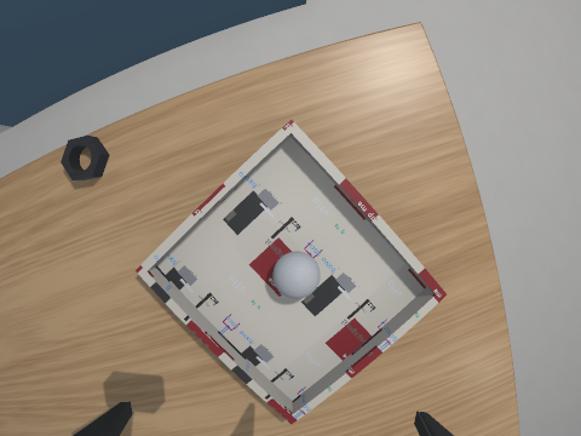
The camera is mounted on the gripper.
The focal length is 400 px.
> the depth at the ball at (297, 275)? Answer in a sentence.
The ball at (297, 275) appears at a camera distance of 315mm.
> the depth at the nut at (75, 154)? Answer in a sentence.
The nut at (75, 154) appears at a camera distance of 342mm.
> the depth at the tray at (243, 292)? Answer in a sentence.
The tray at (243, 292) appears at a camera distance of 357mm.
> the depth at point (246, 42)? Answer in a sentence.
Point (246, 42) appears at a camera distance of 933mm.
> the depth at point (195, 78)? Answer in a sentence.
Point (195, 78) appears at a camera distance of 942mm.
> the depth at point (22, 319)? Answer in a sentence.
Point (22, 319) appears at a camera distance of 366mm.
